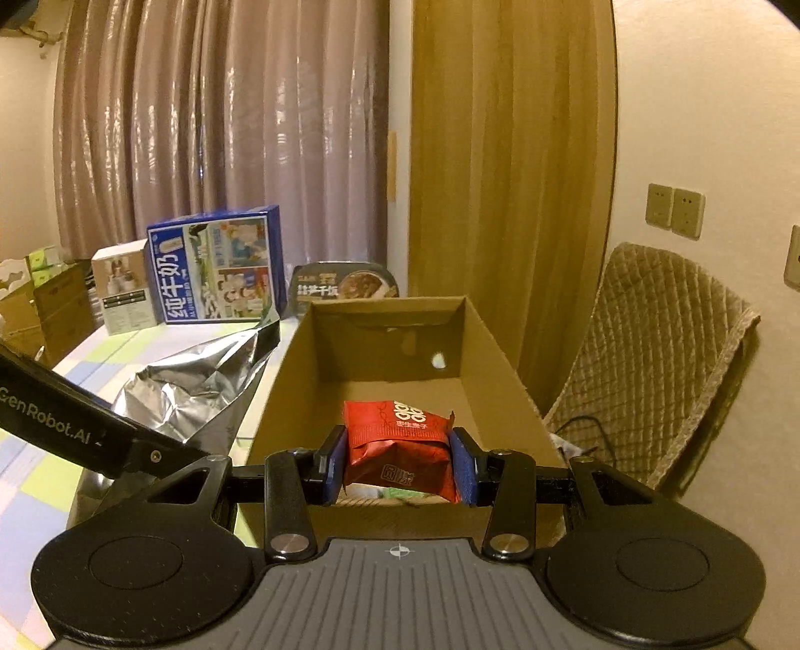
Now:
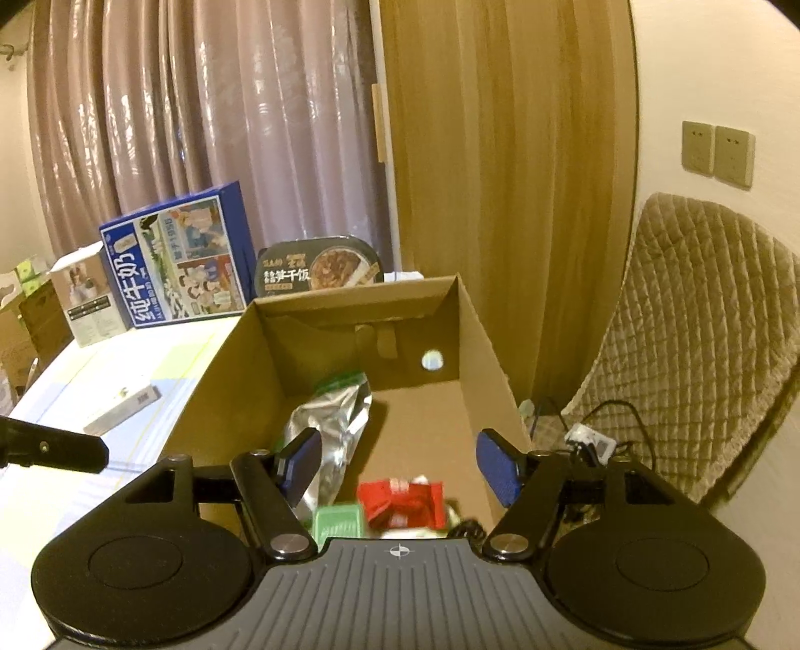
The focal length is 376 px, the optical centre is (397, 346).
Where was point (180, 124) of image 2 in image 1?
[203, 142]
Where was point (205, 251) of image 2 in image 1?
[247, 261]
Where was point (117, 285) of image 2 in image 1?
[155, 281]
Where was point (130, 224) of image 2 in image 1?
[179, 228]
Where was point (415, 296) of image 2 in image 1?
[434, 309]
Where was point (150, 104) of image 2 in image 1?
[176, 118]
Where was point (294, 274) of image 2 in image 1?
[324, 289]
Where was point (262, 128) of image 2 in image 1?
[278, 156]
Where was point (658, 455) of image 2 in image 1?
[618, 458]
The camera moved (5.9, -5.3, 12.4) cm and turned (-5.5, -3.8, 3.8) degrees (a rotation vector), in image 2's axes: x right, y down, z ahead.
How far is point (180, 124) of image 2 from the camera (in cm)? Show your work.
In image 1: (203, 142)
Lens distortion: too large to triangulate
Depth by eye: about 111.4 cm
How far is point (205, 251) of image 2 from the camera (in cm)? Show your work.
In image 1: (247, 261)
Lens distortion: too large to triangulate
Depth by eye: about 54.9 cm
